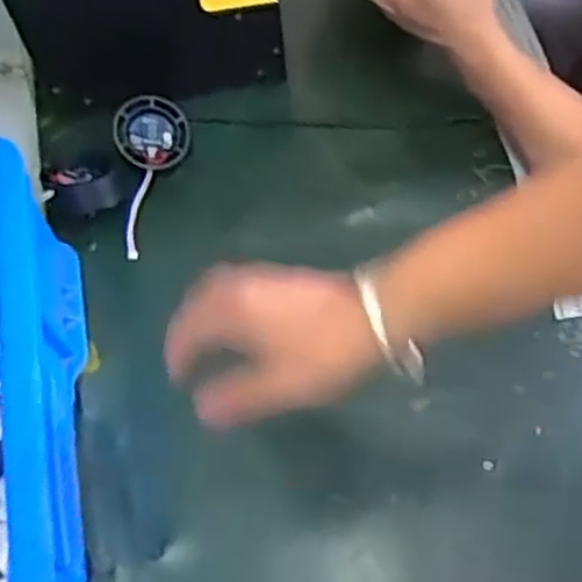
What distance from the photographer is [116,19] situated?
0.618 m

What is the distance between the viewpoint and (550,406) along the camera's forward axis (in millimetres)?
550

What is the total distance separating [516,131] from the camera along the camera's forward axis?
0.600 metres

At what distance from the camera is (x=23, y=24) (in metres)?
0.608

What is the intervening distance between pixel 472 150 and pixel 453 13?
0.342 feet

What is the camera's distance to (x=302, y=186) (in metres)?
0.643

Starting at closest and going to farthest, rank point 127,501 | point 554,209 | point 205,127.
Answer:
point 554,209 < point 127,501 < point 205,127

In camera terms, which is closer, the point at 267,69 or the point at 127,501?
the point at 127,501

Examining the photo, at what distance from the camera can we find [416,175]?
0.635 meters

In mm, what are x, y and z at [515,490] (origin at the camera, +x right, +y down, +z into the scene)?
(153, 136, 538)

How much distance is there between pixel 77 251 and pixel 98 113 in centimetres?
11.9

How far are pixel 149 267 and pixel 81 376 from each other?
0.307 ft

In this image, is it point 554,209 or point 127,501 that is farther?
point 127,501

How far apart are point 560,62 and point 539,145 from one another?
392 millimetres

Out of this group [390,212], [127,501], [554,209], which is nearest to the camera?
[554,209]

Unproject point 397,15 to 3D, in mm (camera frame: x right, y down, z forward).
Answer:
(82, -203, 630)

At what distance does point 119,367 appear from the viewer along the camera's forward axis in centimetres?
58.6

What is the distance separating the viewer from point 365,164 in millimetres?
642

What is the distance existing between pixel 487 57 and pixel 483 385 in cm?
23.4

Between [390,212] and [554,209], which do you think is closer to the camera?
[554,209]

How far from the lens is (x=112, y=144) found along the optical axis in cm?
64.6

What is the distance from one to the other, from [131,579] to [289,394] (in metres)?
0.203

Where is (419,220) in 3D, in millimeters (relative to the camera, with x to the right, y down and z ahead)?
(97, -52, 614)
